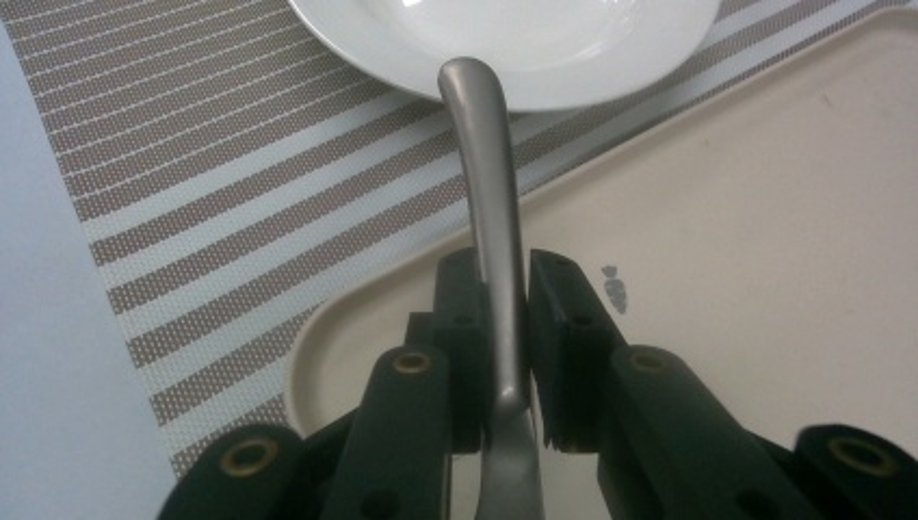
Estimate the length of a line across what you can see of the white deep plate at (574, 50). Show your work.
Physical size ≈ 14.4 cm
Edges: (341, 55), (689, 55)
Size in pixels = 689 - 341 = 348 px
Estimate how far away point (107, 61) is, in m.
0.218
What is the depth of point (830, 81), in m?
0.238
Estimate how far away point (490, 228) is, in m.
0.097
